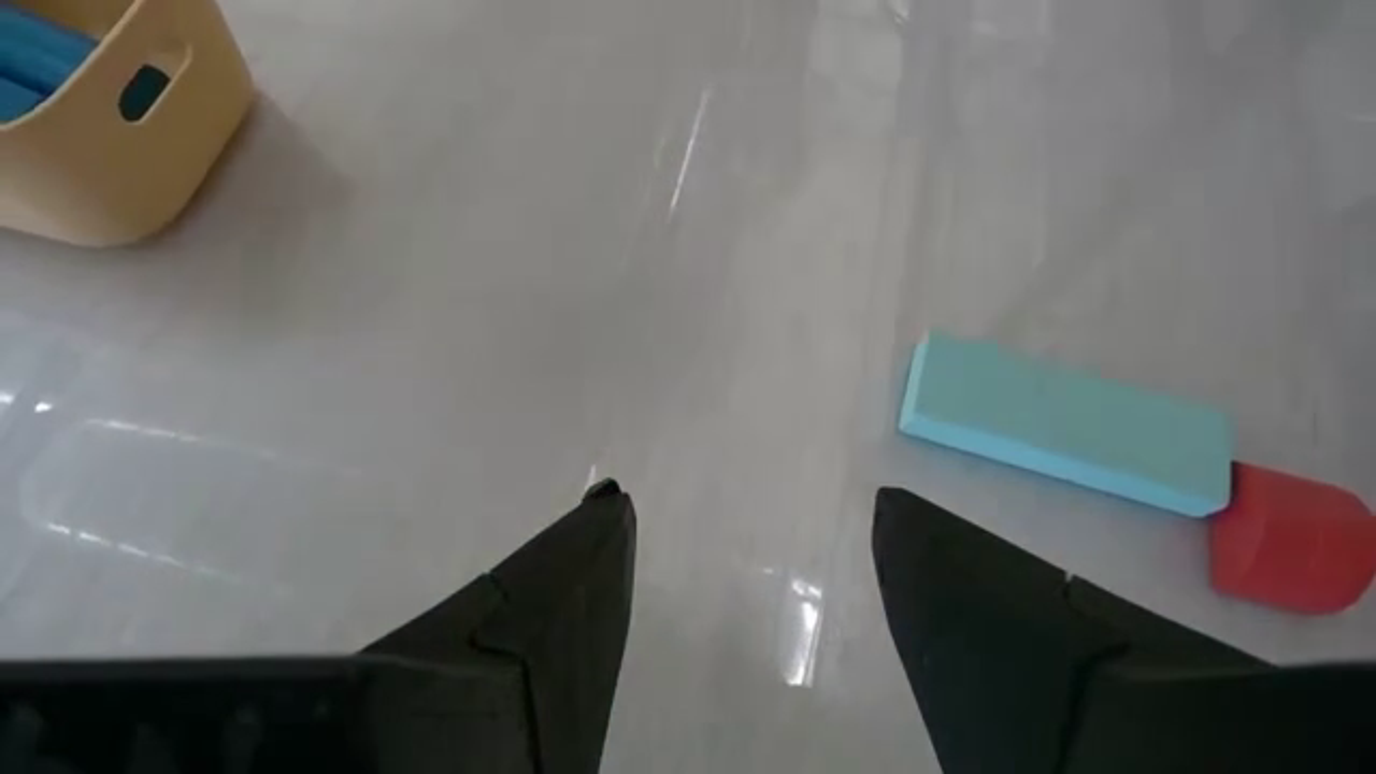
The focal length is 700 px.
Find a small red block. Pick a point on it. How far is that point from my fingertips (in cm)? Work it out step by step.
Where the fingertips would meet: at (758, 515), depth ≈ 11.0 cm
Small red block: at (1291, 536), depth ≈ 18.3 cm
Ahead = object depth - fingertip depth = 18.3 - 11.0 = 7.3 cm
Right of the fingertips ≈ 14.8 cm
Down from the fingertips ≈ 1.9 cm
Distance = sqrt(ahead^2 + right^2 + down^2) = sqrt(7.3^2 + 14.8^2 + 1.9^2) = 16.6 cm
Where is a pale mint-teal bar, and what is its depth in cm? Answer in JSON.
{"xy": [1067, 422], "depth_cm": 19.8}
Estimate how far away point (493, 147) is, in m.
0.249
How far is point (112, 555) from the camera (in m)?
0.192
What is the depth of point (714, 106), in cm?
25.9
